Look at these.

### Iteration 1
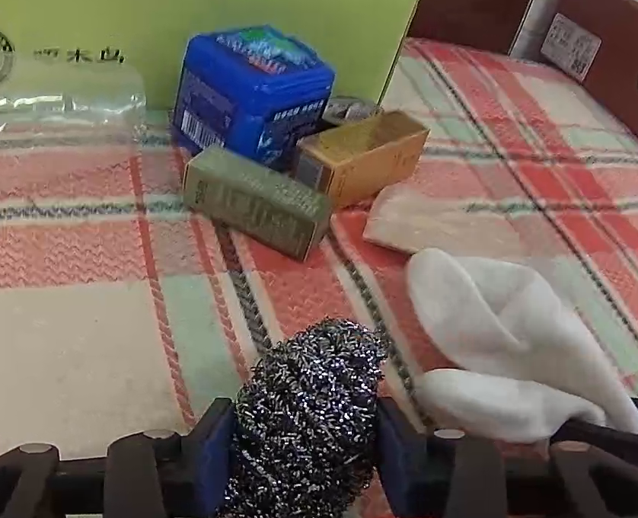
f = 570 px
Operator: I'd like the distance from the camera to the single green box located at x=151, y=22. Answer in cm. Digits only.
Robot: 25.0
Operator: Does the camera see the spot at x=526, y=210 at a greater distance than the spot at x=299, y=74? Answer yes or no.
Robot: Yes
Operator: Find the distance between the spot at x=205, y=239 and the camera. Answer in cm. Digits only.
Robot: 23.2
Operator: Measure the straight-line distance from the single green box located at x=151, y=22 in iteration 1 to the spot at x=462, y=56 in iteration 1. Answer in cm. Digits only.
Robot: 30.8

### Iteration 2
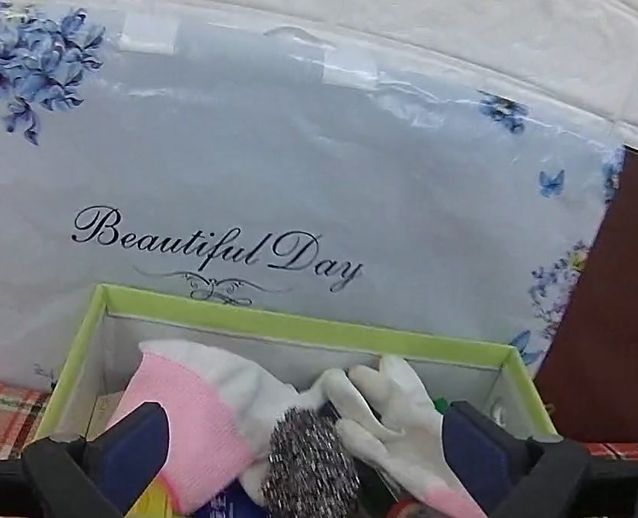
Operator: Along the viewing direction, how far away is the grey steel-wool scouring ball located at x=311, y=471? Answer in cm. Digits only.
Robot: 25.8
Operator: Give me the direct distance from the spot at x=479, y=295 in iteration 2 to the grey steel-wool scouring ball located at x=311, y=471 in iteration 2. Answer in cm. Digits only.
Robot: 16.5
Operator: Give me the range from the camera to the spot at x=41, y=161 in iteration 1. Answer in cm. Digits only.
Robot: 23.4
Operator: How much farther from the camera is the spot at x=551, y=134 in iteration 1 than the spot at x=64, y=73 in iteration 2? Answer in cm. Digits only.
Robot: 14.7
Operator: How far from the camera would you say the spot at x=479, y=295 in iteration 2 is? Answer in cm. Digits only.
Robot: 35.6
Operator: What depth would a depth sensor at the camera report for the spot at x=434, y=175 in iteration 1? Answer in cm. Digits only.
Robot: 32.5
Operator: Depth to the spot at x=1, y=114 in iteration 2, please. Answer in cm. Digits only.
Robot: 27.2
